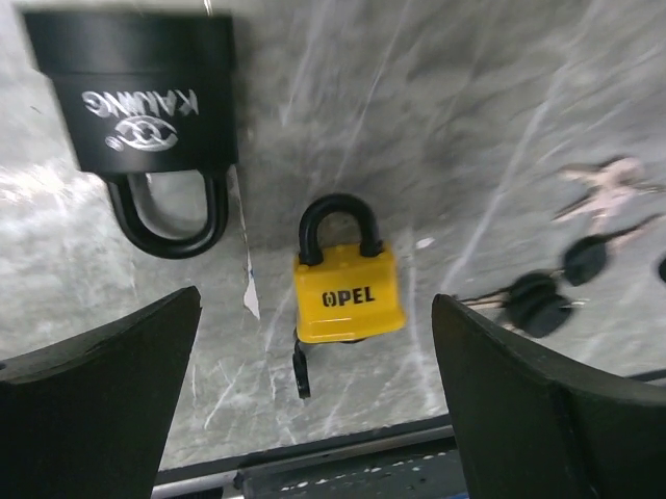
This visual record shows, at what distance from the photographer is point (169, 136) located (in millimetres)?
128

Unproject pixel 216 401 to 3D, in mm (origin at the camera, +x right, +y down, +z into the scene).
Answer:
(-63, 83, 224)

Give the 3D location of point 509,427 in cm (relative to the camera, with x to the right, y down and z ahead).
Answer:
(3.7, 3.7, 8.4)

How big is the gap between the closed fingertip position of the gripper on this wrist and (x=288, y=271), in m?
0.05

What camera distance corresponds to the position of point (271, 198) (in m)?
0.17

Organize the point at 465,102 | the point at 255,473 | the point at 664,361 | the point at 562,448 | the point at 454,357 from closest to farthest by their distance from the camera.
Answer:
the point at 562,448, the point at 454,357, the point at 465,102, the point at 255,473, the point at 664,361

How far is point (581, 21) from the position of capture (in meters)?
0.16

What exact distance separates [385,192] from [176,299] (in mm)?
100

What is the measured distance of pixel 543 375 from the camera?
7.7cm

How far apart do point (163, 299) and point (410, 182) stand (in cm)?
11.3

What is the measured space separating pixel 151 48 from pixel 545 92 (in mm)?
156

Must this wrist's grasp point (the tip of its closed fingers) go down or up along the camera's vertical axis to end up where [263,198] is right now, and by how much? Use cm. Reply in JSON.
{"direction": "up", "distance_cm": 4.0}

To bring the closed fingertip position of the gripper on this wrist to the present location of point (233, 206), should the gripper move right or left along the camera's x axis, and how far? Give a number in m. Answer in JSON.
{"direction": "left", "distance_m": 0.035}

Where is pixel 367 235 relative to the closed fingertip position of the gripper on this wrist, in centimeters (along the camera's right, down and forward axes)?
(2.1, -2.5, 2.3)

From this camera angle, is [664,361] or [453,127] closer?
[453,127]

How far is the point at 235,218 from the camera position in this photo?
0.571 feet

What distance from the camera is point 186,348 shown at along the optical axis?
0.14 m

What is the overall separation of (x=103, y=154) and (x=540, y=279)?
0.21m

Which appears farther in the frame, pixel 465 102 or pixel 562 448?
pixel 465 102

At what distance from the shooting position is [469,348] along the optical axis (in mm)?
109

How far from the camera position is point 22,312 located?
175mm

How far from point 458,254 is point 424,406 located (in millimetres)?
113

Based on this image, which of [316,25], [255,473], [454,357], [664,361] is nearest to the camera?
[454,357]

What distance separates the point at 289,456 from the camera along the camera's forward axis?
0.27 metres

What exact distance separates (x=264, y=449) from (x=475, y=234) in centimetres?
18.0

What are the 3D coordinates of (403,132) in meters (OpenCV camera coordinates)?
(0.030, -0.050, 0.170)

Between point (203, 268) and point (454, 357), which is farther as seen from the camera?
point (203, 268)
